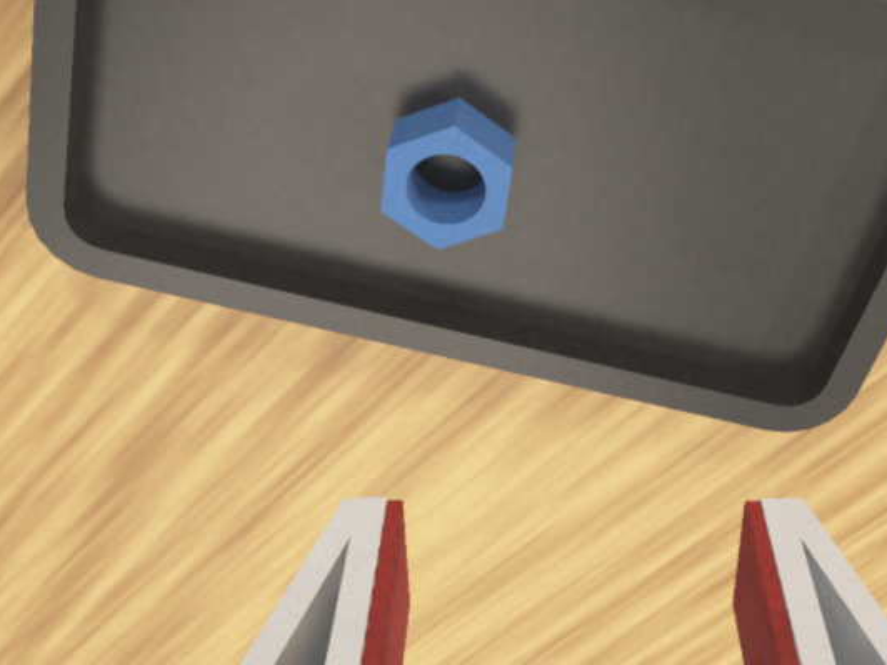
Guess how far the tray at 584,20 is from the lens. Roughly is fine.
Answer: 24 cm
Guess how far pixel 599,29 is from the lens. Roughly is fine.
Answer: 24 cm
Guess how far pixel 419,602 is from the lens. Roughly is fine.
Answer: 34 cm
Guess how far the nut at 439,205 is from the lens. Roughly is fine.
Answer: 26 cm
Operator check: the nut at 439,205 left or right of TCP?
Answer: Left
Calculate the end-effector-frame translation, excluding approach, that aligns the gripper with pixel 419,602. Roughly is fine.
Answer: Left 4 cm, then down 18 cm
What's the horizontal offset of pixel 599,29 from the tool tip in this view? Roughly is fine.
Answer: Right 1 cm
